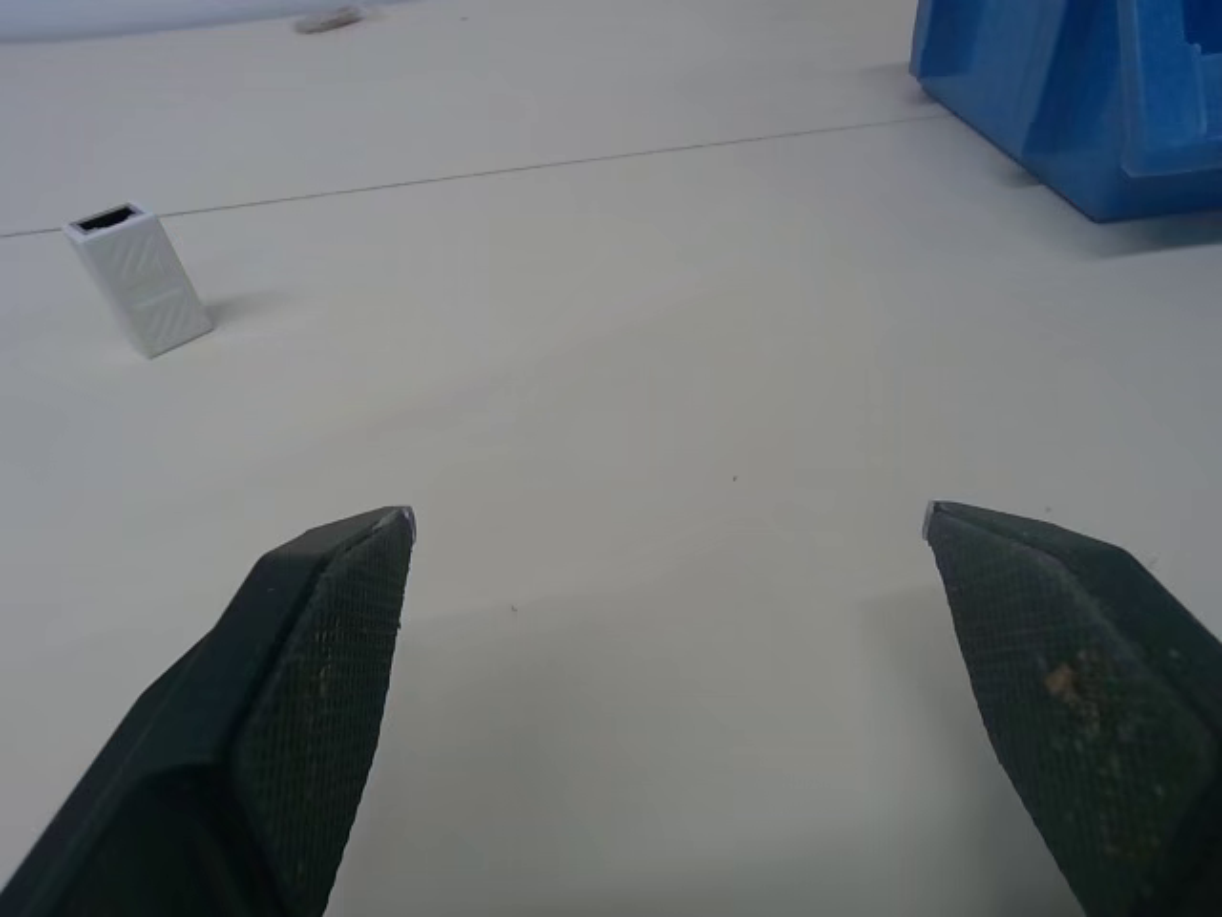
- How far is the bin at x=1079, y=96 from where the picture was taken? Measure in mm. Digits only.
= 207
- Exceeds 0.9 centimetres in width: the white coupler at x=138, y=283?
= Yes.
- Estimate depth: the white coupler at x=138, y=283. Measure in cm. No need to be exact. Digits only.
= 20
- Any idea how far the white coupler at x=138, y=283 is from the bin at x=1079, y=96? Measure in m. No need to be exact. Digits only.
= 0.26
